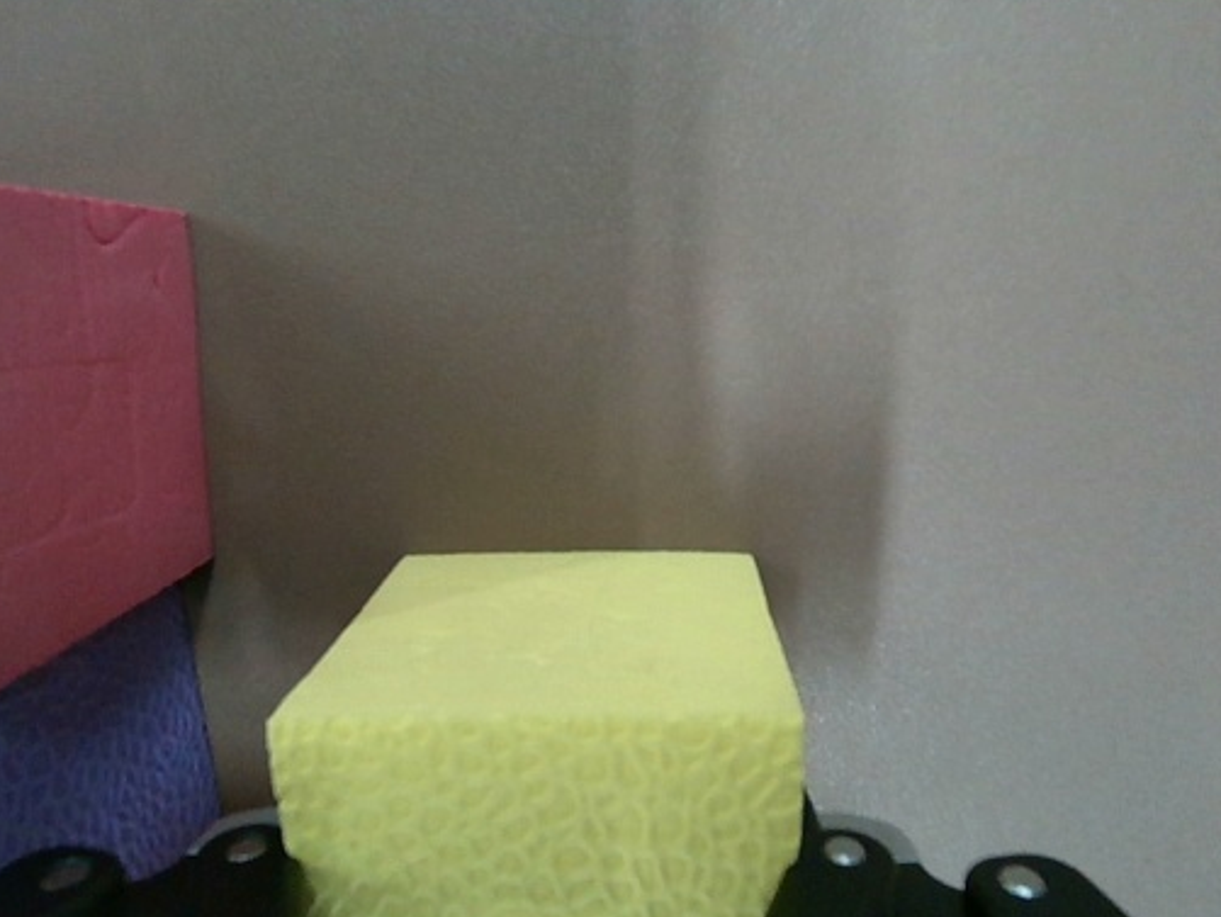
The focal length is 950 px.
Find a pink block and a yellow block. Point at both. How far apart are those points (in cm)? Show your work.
Pink block: pixel (25, 456), depth ≈ 11.6 cm
Yellow block: pixel (538, 760), depth ≈ 10.4 cm
Difference in the image plane ≈ 7.3 cm
Depth difference = 11.6 - 10.4 = 1.2 cm
Total distance = √(difference in the image plane² + depth difference²) = √(7.3² + 1.2²) = 7.4 cm
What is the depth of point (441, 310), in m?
0.156
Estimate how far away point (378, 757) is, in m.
0.105
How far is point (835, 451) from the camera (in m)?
0.158
